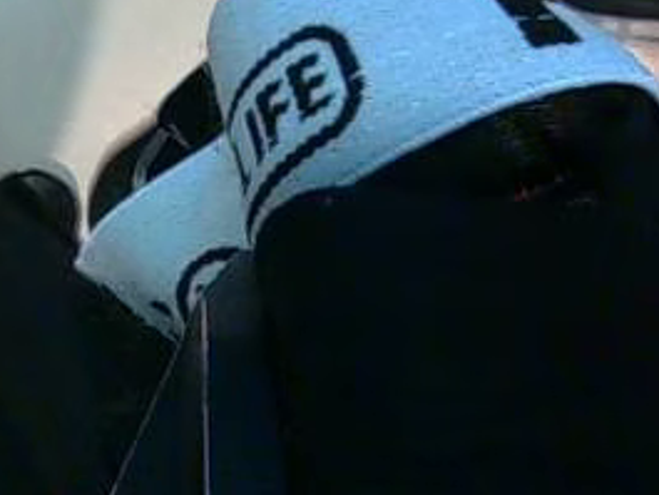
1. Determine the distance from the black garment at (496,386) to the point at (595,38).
About 51 mm.
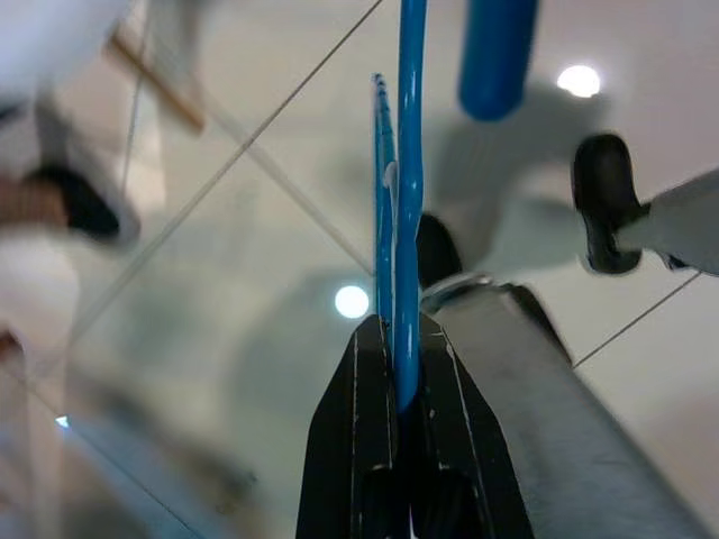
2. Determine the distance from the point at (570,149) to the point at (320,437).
About 686 mm.
